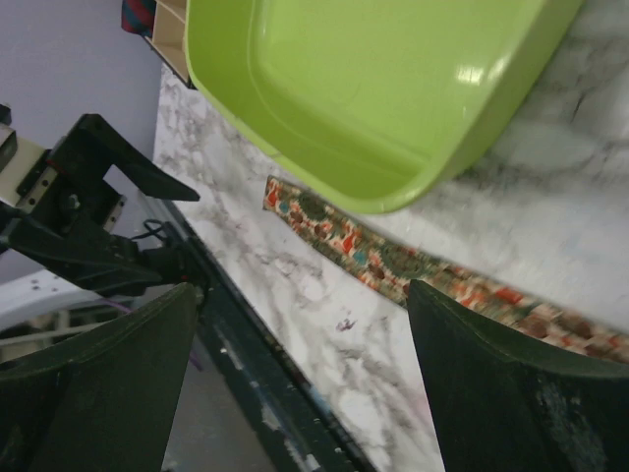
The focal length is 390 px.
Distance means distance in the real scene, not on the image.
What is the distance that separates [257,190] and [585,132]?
33.4 centimetres

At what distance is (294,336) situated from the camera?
1.381 ft

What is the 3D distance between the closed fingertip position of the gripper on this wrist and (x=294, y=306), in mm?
274

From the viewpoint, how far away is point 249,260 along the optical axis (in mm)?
489

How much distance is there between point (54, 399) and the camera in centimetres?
6.8

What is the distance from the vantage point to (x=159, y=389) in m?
0.113

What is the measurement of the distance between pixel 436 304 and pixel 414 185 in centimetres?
8.9

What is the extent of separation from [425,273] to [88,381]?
231 millimetres

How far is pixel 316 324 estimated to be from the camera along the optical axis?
1.276 ft

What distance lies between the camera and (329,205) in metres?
0.355

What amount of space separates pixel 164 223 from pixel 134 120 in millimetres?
233

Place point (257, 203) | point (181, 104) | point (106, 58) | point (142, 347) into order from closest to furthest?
point (142, 347), point (257, 203), point (181, 104), point (106, 58)

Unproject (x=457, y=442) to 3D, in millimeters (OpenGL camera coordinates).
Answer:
(36, -52, -98)

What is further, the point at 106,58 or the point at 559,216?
the point at 106,58

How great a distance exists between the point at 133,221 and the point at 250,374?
0.543 meters

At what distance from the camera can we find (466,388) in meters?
0.091

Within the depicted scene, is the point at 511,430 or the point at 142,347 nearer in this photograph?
the point at 511,430

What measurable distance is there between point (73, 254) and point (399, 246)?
11.03 inches

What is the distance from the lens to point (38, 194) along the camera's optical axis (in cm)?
32.1

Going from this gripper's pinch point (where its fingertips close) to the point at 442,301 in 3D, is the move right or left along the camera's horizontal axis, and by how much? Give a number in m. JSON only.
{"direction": "right", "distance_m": 0.044}

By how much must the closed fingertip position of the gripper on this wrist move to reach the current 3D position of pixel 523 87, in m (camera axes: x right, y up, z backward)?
(0.107, 0.093, -0.037)

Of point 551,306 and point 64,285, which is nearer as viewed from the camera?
point 551,306

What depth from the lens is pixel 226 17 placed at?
403mm

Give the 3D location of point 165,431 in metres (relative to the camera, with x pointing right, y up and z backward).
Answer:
(-0.046, -0.059, -0.117)

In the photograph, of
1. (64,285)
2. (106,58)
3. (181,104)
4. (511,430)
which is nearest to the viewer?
(511,430)

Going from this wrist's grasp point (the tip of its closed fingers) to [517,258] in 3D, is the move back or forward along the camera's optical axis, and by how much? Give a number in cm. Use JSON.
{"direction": "forward", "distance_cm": 8.2}

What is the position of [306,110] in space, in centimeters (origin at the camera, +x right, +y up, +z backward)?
(-1.1, 12.2, -36.8)
